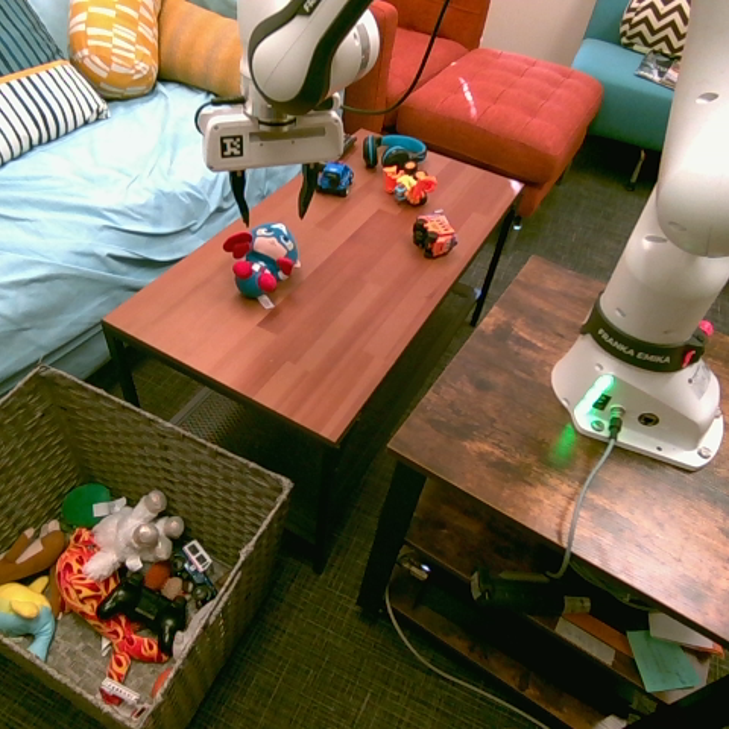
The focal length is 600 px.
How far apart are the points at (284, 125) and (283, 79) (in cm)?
17.4
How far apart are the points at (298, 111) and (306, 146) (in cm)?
18.7
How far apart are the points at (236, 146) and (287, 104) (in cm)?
18.4
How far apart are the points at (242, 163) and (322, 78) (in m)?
0.236
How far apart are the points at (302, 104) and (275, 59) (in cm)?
5.1
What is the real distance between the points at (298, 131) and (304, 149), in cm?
2.8
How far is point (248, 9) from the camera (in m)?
0.698
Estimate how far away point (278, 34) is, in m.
0.612
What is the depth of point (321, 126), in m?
0.837
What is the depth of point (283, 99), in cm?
64.6
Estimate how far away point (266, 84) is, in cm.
64.2
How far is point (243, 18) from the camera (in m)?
0.709
